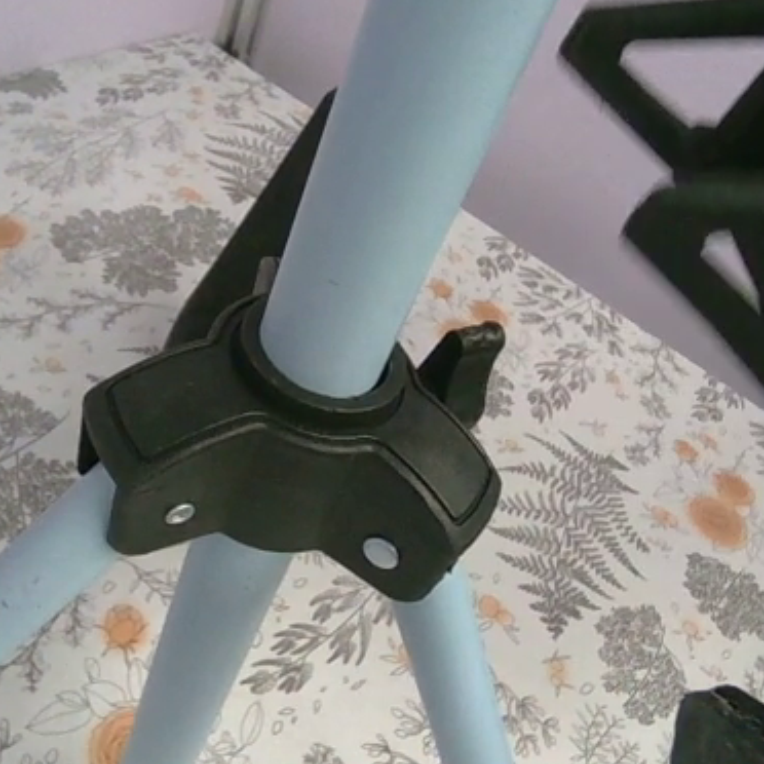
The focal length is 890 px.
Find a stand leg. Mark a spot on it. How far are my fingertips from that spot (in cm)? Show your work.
Where the fingertips would meet: pixel (335, 736), depth ≈ 9.5 cm
Stand leg: pixel (438, 623), depth ≈ 14.4 cm
Ahead = object depth - fingertip depth = 14.4 - 9.5 = 4.9 cm
Right of the fingertips ≈ 1.8 cm
Down from the fingertips ≈ -0.1 cm
Total distance = sqrt(ahead^2 + right^2 + down^2) = sqrt(4.9^2 + 1.8^2 + (-0.1)^2) = 5.2 cm
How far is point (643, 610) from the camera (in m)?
0.487
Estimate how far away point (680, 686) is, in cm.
45.9
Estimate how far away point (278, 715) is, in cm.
38.4
